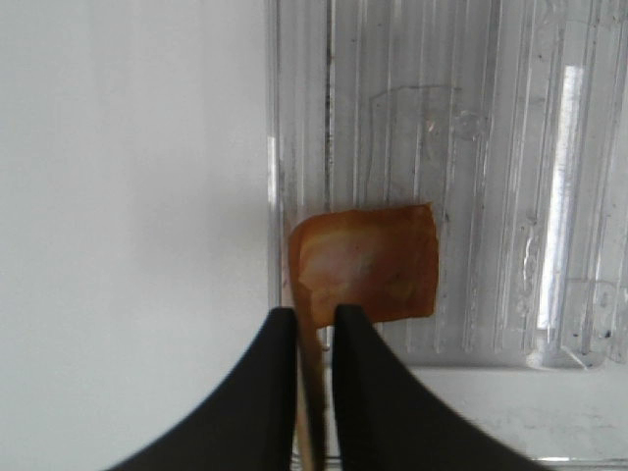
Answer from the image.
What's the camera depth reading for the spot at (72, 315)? 7.3 inches
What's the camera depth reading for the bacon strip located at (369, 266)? 6.9 inches
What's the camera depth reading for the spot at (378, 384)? 3.2 inches
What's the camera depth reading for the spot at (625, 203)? 6.9 inches
